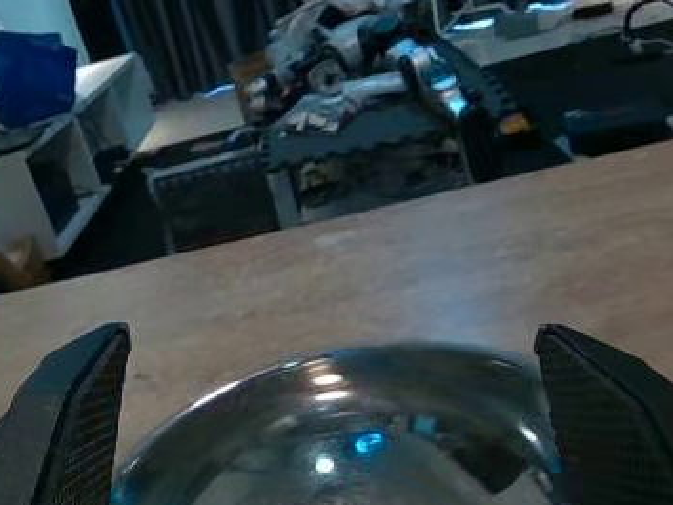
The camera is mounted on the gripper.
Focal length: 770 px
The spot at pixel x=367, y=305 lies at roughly 40.7 centimetres from the camera.
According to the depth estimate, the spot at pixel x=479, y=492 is 25.4 centimetres from the camera.
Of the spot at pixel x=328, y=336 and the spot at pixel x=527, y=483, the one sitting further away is the spot at pixel x=328, y=336.
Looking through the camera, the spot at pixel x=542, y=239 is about 42.4 centimetres away.
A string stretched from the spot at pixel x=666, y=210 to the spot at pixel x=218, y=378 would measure 24.4 centimetres.
